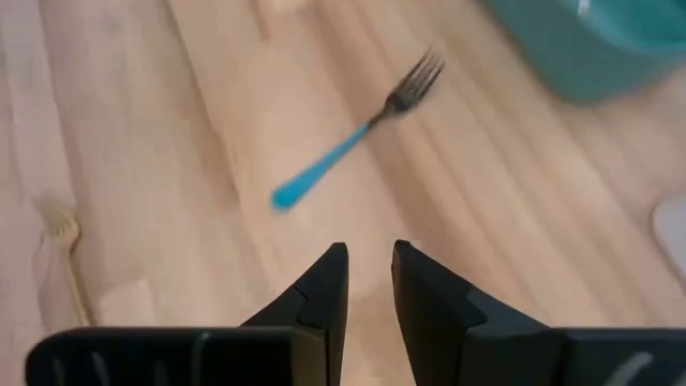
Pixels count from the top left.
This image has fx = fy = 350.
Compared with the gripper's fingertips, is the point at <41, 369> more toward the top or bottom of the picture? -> bottom
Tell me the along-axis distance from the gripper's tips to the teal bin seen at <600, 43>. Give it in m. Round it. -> 0.13
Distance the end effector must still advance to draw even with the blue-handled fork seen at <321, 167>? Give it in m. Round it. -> 0.17
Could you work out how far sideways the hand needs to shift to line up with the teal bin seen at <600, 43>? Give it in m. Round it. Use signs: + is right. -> +0.14
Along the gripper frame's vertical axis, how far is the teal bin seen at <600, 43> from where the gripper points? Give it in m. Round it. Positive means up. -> +0.07
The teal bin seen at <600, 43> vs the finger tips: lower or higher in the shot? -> higher
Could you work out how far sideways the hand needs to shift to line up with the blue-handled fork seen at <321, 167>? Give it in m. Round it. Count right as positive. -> -0.03
